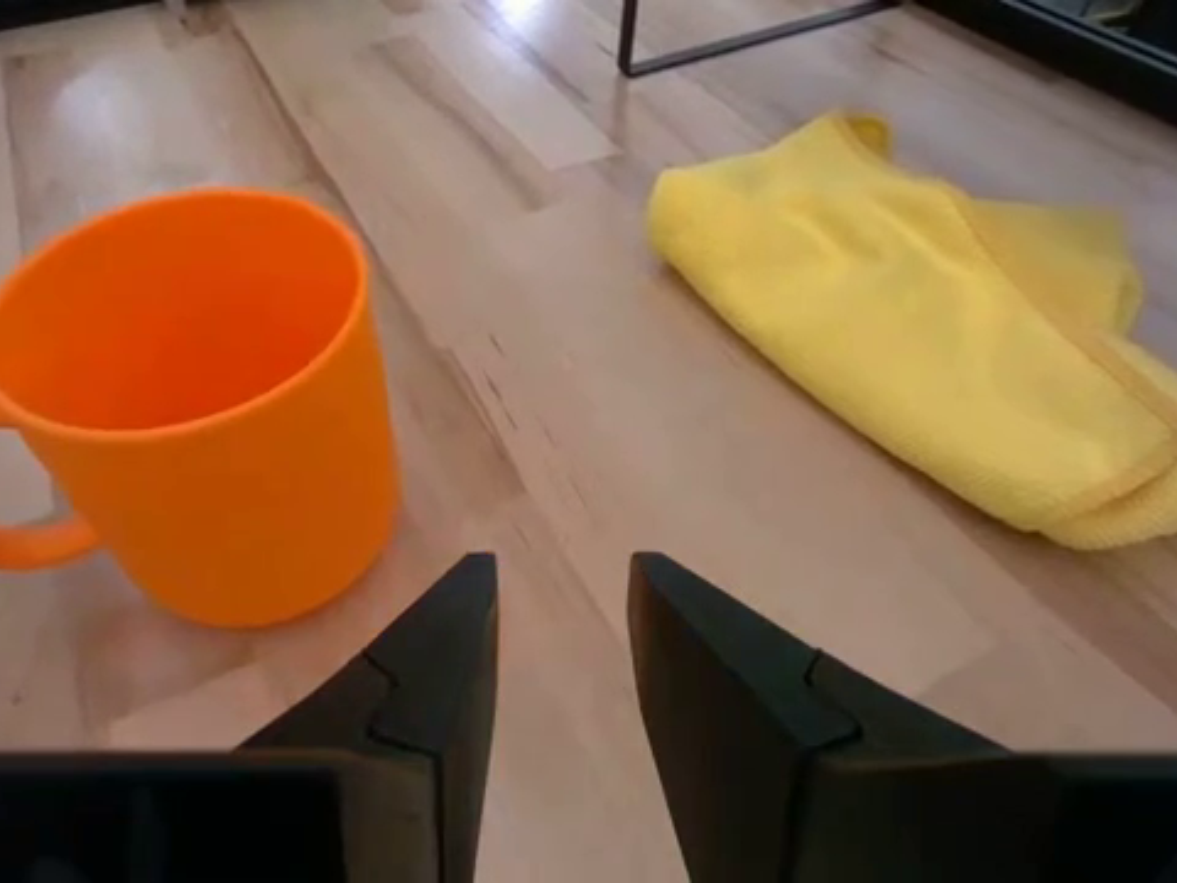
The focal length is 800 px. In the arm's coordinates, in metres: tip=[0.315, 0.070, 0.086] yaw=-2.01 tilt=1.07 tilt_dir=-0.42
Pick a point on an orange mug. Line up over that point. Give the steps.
Orange mug: pixel (180, 376)
Spot straight below the gripper: (558, 817)
Error right in the image ≈ -0.103 m
Error up in the image ≈ 0.104 m
Image right, in the arm's axes = (cos(yaw), sin(yaw)) = (cos(-2.01), sin(-2.01)) = (-0.425, -0.905)
Image up, in the arm's axes = (-sin(yaw), cos(yaw)) = (0.905, -0.425)
Move = error right × image right + error up × image up = -0.103 × (-0.425, -0.905) + 0.104 × (0.905, -0.425) = (0.138, 0.049) m
New position = tip + move = (0.315, 0.070) + (0.138, 0.049) = (0.453, 0.119) m
Length of the move = √(0.138² + 0.049²) = 0.146 m
Lined up before moving (within 0.02 m)? 0.146 ≥ 0.02, so no
